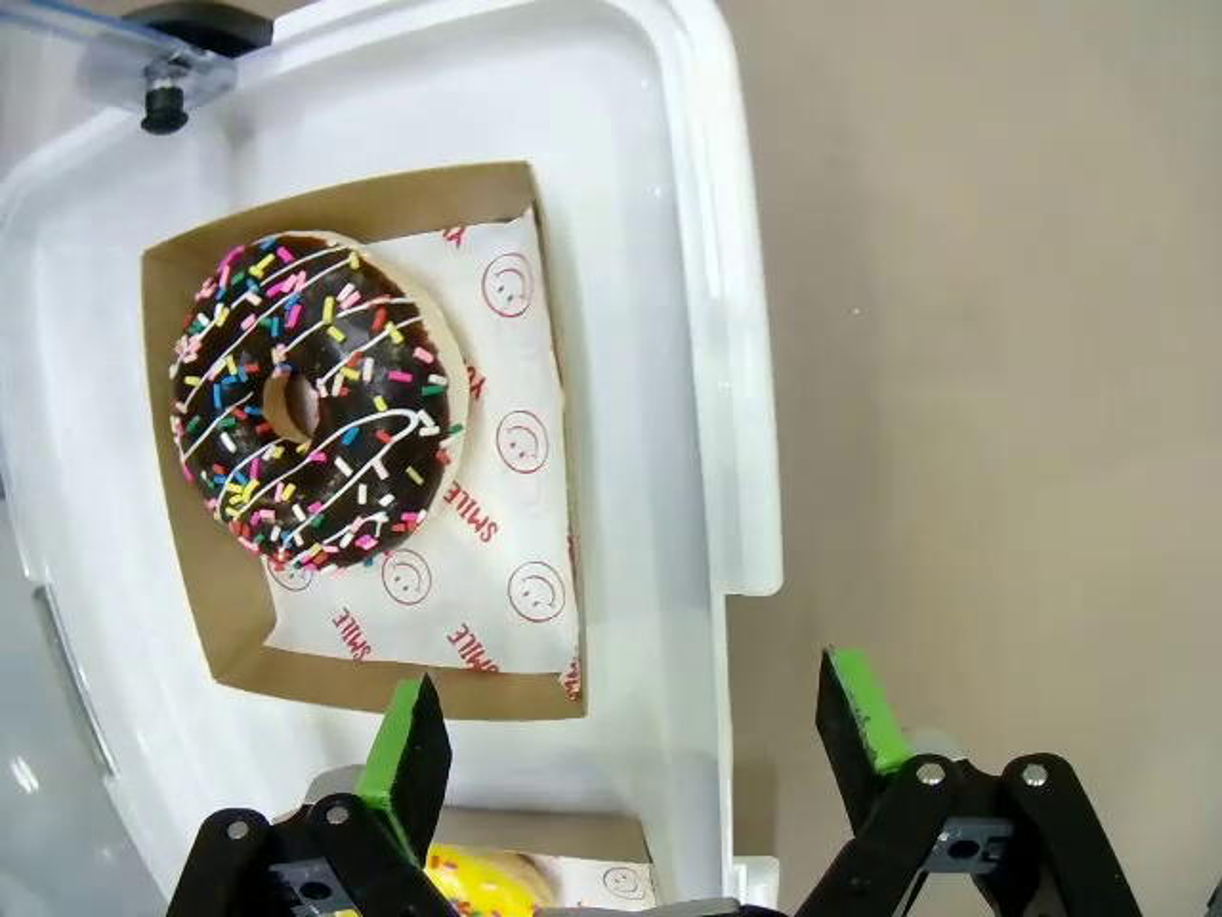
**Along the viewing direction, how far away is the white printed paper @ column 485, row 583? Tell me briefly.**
The camera is 20.5 cm from the white printed paper @ column 485, row 583.

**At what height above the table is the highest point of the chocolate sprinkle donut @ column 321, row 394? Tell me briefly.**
It reaches 4.5 cm.

